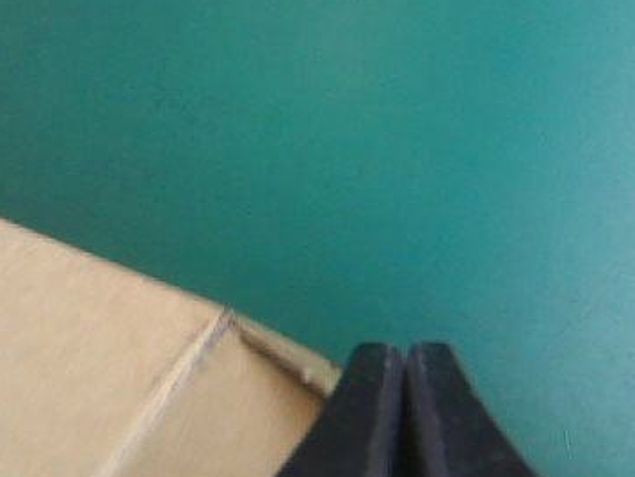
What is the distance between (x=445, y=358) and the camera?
0.110m

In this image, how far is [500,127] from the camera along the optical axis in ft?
1.398

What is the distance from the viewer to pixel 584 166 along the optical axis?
15.83 inches

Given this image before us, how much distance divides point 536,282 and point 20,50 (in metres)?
0.334

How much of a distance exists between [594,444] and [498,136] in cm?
15.0

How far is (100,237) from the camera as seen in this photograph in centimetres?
49.5

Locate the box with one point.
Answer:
(4,397)

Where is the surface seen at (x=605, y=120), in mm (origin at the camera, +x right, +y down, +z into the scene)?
(136, -56, 404)

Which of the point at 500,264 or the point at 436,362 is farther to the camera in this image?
the point at 500,264

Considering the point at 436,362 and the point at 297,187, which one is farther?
the point at 297,187

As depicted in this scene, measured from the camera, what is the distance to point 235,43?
19.66 inches

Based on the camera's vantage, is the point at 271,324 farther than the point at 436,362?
Yes

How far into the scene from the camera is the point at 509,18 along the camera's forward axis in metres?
0.442

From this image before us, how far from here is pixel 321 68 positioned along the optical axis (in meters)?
0.479

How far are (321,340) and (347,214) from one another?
0.065 m

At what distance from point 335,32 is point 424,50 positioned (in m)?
0.055

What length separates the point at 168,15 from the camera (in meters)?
0.511

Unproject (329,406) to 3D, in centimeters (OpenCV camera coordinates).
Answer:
(0.1, 1.9, 10.1)
